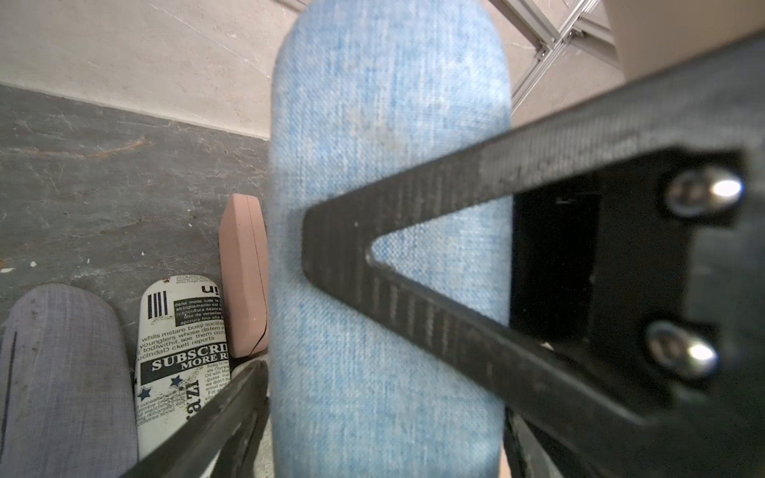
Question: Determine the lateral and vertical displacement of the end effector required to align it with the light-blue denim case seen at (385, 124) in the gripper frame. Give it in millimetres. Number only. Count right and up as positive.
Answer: 1, 81

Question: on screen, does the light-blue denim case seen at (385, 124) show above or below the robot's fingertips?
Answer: above

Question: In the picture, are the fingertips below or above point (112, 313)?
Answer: below

